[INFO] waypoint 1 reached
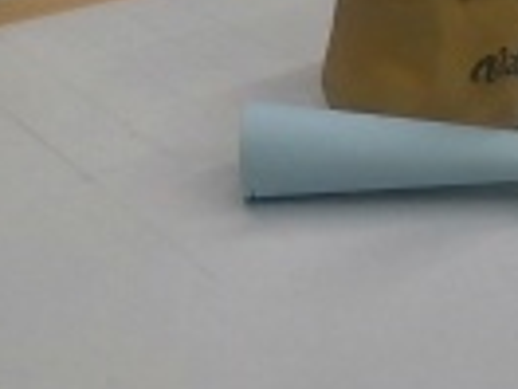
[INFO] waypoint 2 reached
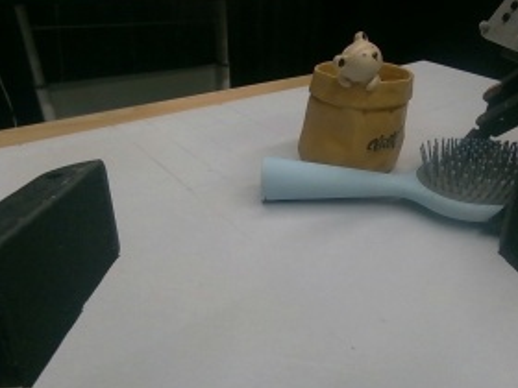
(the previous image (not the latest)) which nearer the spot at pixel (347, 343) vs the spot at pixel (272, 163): The spot at pixel (347, 343).
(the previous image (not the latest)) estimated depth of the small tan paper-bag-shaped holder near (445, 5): 10.6 in.
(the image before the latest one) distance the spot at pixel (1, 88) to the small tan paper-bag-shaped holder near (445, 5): 7.2 in.
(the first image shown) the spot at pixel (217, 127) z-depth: 12.6 in.
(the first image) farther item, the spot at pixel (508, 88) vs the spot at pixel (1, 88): The spot at pixel (1, 88).
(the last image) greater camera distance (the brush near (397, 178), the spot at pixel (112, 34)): The spot at pixel (112, 34).
